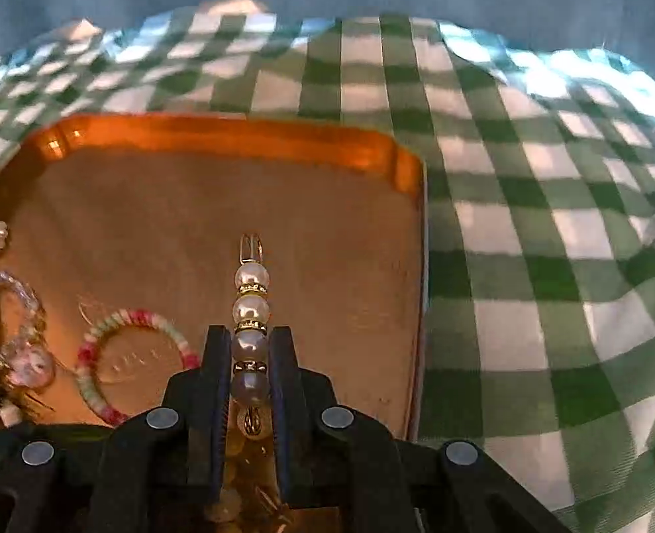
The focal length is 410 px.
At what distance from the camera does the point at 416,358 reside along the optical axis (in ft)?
0.43

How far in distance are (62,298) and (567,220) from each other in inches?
10.10

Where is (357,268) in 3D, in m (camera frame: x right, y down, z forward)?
(0.013, 0.001, 0.177)

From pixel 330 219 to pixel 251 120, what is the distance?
0.08 metres

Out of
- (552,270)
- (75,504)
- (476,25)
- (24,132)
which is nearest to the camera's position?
(75,504)

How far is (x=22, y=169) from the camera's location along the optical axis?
207 millimetres

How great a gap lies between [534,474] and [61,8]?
1.956ft

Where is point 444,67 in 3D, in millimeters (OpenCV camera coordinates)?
(96, -147, 276)

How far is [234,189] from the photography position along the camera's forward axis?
20.6cm

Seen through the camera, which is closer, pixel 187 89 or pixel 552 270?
pixel 552 270

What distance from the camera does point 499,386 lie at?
0.455 feet

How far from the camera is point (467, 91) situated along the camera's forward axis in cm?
26.1

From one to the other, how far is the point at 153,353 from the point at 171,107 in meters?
0.18

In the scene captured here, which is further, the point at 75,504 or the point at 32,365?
the point at 32,365

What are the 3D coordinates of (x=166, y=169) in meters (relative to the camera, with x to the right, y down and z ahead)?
(-0.092, -0.056, 0.217)

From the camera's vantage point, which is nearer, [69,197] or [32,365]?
[32,365]

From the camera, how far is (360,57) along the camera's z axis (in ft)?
0.92

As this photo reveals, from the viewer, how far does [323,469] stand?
7.1cm

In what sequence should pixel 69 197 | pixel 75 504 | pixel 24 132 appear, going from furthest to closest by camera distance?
1. pixel 24 132
2. pixel 69 197
3. pixel 75 504

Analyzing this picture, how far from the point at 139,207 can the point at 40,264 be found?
0.205 ft

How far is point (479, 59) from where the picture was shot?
0.30m

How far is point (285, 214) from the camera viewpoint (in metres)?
0.20

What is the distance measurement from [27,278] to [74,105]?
0.19 meters
